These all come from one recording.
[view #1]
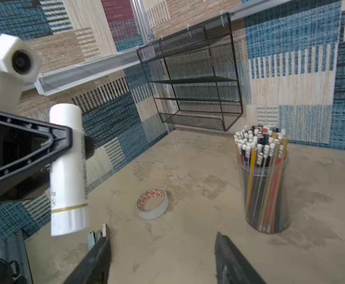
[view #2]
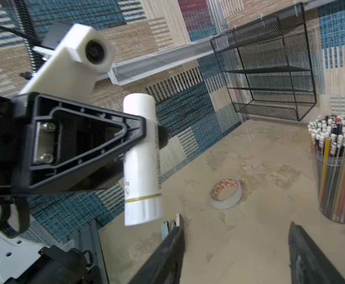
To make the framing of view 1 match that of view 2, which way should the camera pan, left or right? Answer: Left
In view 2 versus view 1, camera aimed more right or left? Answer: Left
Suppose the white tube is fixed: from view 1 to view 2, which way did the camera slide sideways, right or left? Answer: Left
